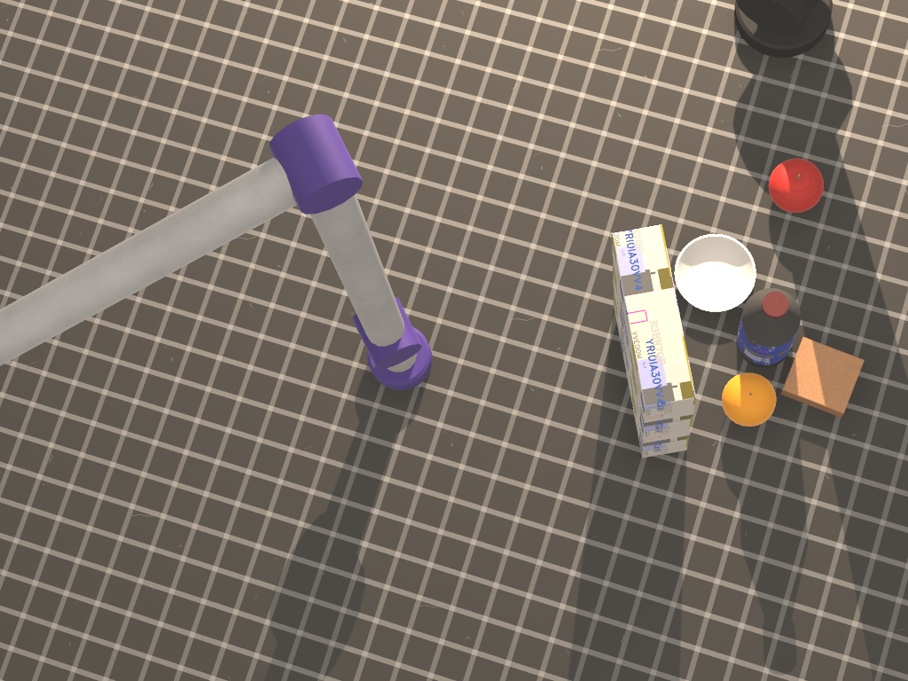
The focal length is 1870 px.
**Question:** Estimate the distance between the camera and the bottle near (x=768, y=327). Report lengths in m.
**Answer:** 2.17

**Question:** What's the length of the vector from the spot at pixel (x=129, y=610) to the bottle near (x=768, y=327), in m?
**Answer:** 0.86

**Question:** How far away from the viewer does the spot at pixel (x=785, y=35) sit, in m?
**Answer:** 2.34

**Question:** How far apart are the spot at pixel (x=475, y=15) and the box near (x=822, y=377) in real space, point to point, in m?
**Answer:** 0.66

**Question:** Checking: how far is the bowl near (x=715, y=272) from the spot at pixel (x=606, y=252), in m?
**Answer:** 0.14

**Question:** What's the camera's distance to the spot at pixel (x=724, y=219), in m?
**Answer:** 2.36

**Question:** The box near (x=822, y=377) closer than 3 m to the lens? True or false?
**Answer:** true

